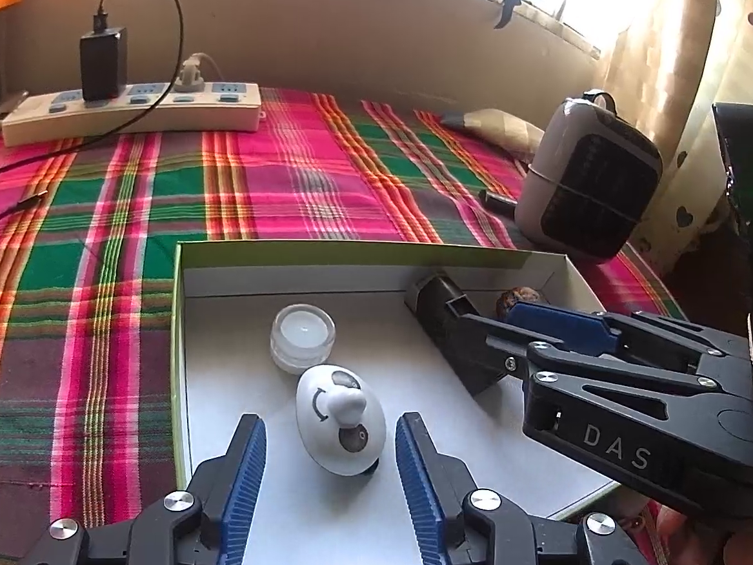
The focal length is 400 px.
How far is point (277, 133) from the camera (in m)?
0.332
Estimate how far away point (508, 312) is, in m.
0.190
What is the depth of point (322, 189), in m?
0.274
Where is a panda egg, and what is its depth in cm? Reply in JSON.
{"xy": [341, 428], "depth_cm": 13.8}
